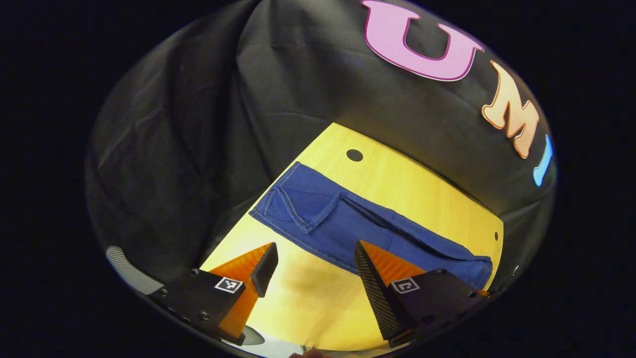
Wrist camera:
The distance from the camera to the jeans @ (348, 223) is 26 cm.
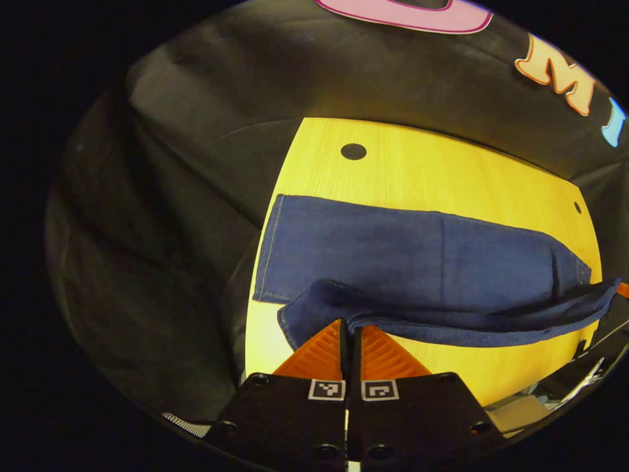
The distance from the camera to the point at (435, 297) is 25 cm.
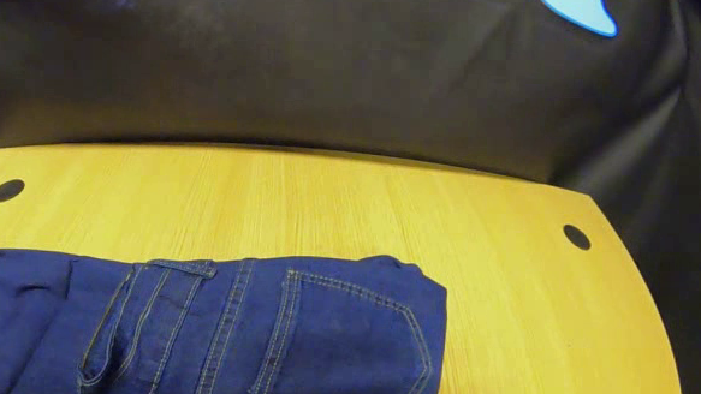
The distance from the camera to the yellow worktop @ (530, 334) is 37 cm.
